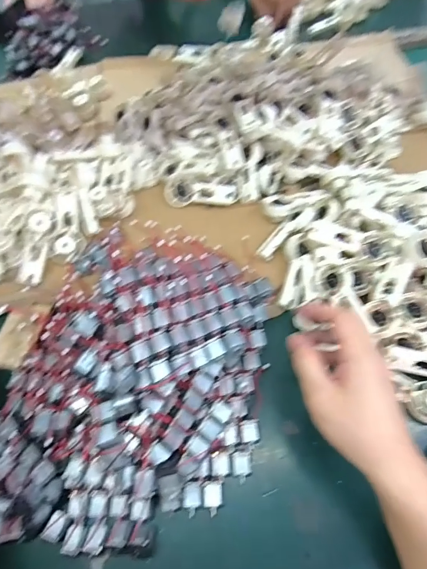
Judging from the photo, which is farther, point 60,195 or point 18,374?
point 60,195

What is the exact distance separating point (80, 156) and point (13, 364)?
0.942 feet

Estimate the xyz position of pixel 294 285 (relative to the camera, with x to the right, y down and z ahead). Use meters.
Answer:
(0.097, 0.002, 0.436)

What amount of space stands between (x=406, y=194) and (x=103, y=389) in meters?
0.402

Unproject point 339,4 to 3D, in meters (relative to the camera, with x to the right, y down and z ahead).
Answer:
(0.269, -0.600, 0.788)

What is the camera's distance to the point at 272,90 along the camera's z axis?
524 mm

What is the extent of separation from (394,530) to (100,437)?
246 mm

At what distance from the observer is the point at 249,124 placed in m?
0.479

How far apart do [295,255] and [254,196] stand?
0.379 ft

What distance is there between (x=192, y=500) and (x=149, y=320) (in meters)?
0.172

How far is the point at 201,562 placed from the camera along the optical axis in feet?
1.084

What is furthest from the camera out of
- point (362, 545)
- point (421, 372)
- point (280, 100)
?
point (280, 100)

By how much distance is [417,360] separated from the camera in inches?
15.06

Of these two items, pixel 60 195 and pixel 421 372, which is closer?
pixel 421 372

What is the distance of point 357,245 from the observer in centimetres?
42.2

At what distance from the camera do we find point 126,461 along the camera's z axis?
1.086 feet

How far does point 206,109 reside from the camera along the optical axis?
1.732ft

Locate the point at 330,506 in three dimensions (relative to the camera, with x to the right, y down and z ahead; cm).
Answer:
(11.2, 21.2, 35.0)

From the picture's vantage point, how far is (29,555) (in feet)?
1.087

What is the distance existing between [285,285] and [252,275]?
1.69 inches

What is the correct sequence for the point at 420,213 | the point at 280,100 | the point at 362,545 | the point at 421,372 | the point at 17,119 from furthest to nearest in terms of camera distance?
the point at 17,119, the point at 280,100, the point at 420,213, the point at 421,372, the point at 362,545

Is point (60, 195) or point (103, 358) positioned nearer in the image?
point (103, 358)

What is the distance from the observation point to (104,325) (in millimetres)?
366
